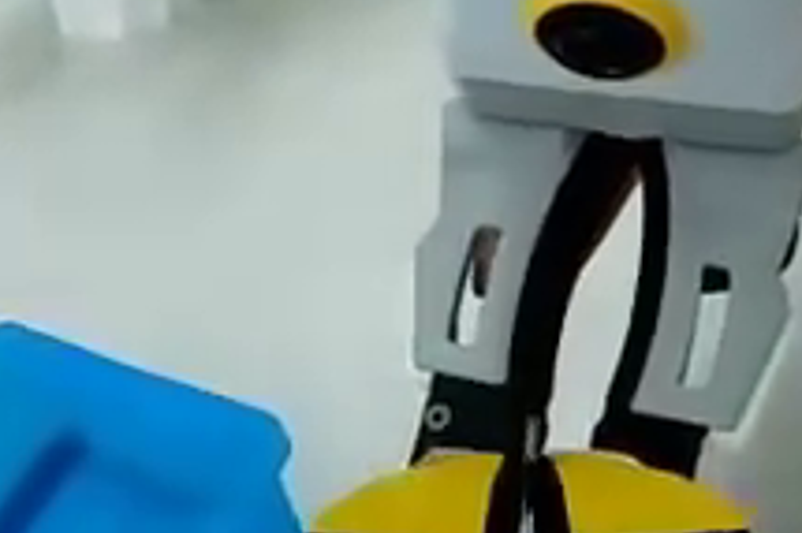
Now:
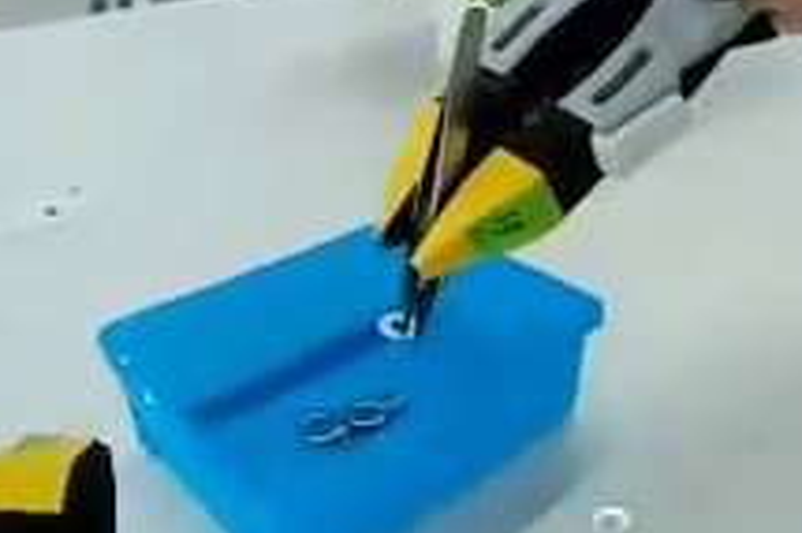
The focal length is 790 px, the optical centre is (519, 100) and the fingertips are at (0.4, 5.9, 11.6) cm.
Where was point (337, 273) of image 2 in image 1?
out of view
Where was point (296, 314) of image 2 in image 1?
out of view
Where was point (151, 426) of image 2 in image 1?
out of view
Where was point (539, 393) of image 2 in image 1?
out of view
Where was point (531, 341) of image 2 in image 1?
[213, 486]
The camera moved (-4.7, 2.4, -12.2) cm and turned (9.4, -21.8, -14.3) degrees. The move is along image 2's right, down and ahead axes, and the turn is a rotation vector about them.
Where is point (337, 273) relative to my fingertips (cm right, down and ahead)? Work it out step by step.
Match in image 1: out of view, so can't triangulate
Estimated depth ≈ 34.4 cm
Right of the camera ≈ -8.2 cm
Down from the camera ≈ 7.8 cm
From the fingertips = (right, down, depth) - fingertips = (-8.2, 7.8, 34.4) - (0.4, 5.9, 11.6) = (-8.6, 1.9, 22.8) cm
Between the fingers? no
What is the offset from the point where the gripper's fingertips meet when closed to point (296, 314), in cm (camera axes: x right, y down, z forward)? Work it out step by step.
Match in image 1: out of view, so can't triangulate
Estimated depth ≈ 32.9 cm
Right of the camera ≈ -9.8 cm
Down from the camera ≈ 9.5 cm
From the fingertips = (right, down, depth) - fingertips = (-9.8, 9.5, 32.9) - (0.4, 5.9, 11.6) = (-10.2, 3.6, 21.3) cm
Between the fingers? no
